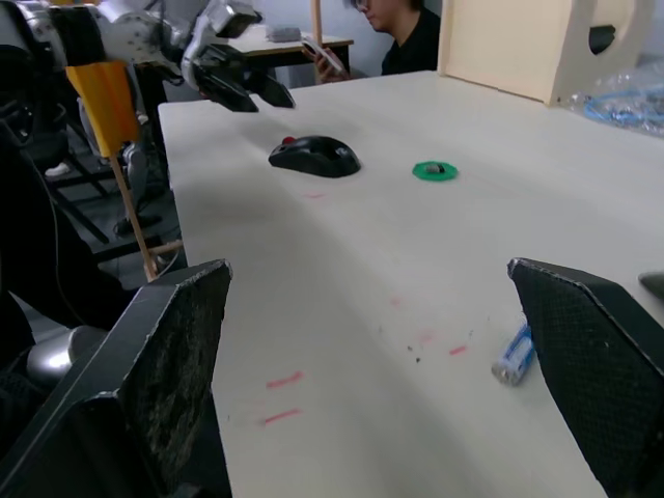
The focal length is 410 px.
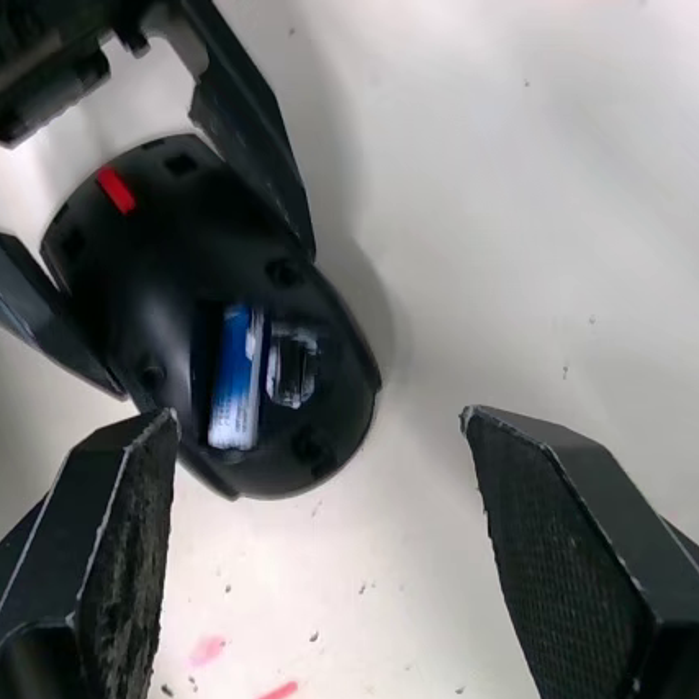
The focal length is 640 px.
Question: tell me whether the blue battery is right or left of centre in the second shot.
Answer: left

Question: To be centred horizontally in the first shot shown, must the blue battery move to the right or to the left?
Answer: left

